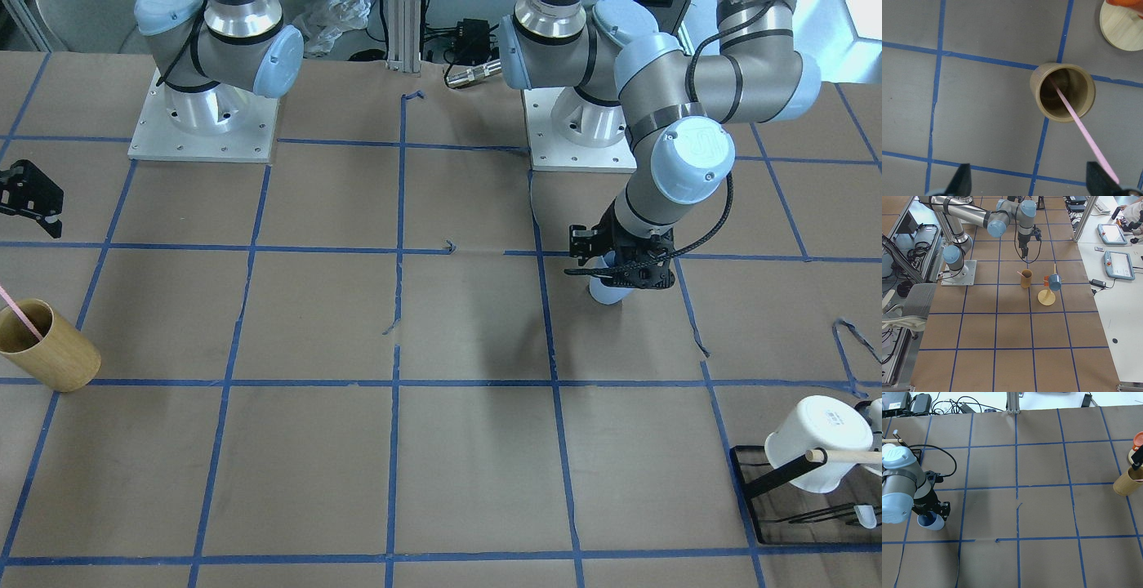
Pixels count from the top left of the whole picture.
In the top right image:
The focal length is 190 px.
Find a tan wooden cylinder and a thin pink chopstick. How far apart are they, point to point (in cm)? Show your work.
Tan wooden cylinder: at (1036, 87), depth: about 26.2 cm
Thin pink chopstick: at (1077, 118), depth: about 25.7 cm
Gap in the image plane: about 7.0 cm
Depth gap = 26.2 - 25.7 = 0.5 cm
Straight-line distance = sqrt(gap in the image plane^2 + depth gap^2) = sqrt(7.0^2 + 0.5^2) = 7.0 cm
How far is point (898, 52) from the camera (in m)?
0.38
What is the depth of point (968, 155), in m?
0.42
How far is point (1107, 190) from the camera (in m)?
0.11
